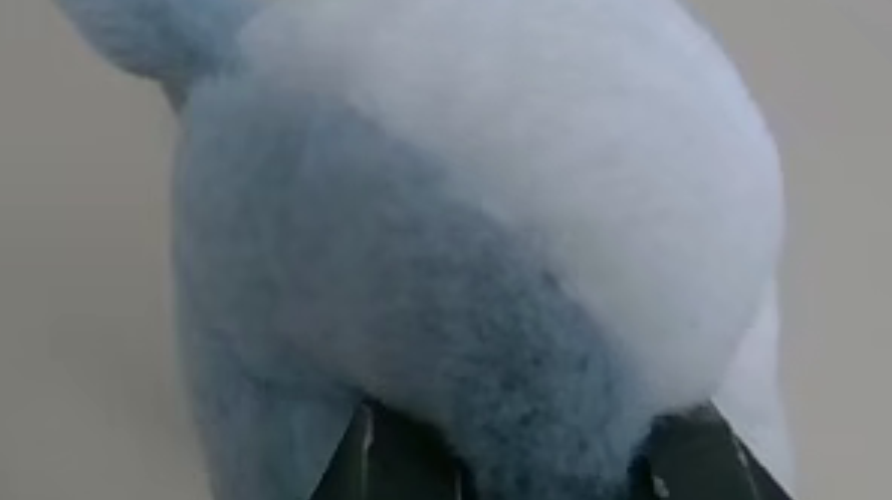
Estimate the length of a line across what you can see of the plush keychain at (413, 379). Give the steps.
True size ≈ 4.6 cm
Opposite edges: (203, 443), (774, 270)
Apparent size = sqrt((774 - 203)^2 + (443 - 270)^2) = 597 px
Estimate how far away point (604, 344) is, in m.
0.075
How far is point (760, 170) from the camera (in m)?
0.087
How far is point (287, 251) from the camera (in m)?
0.084
